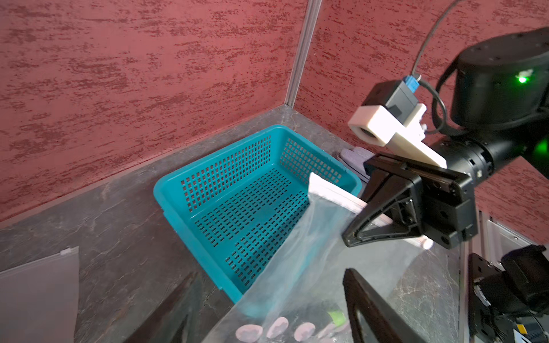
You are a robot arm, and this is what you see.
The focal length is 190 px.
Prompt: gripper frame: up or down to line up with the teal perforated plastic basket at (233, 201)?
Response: down

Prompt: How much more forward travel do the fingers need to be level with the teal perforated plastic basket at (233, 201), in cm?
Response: approx. 31 cm

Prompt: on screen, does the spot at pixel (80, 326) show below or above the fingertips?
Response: below

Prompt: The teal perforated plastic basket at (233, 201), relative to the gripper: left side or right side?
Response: left

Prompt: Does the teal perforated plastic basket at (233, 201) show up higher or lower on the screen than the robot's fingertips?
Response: higher

